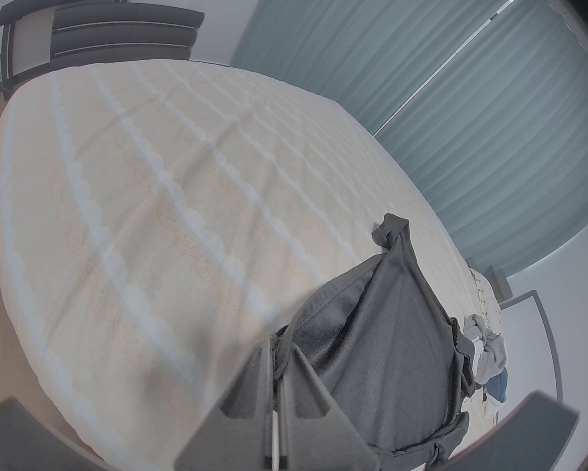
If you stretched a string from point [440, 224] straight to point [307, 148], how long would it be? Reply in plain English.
Roughly 992 mm.
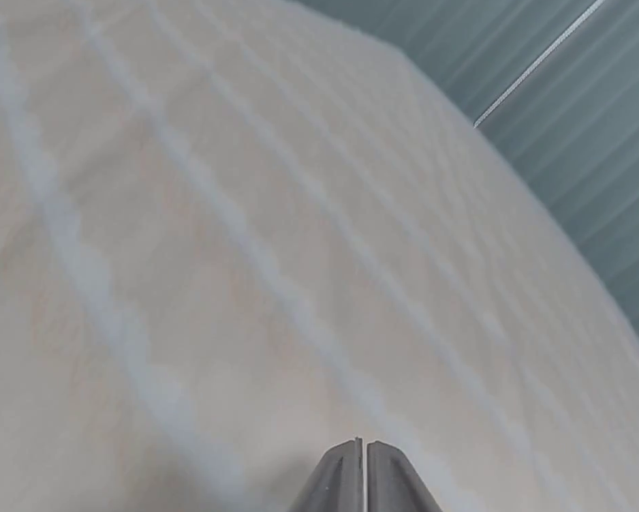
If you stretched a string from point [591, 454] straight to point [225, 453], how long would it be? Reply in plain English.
Roughly 326 mm.
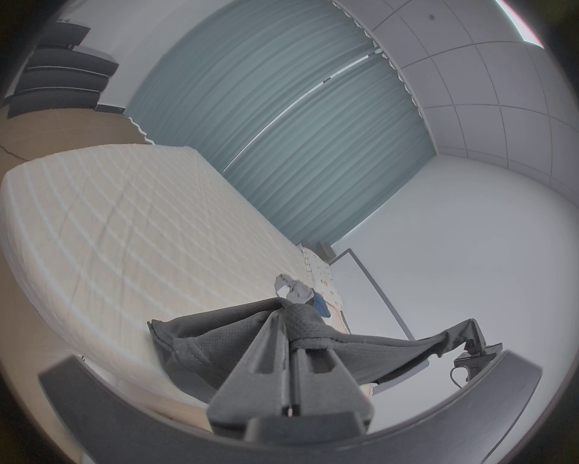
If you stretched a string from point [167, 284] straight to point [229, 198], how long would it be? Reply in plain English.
Roughly 891 mm.
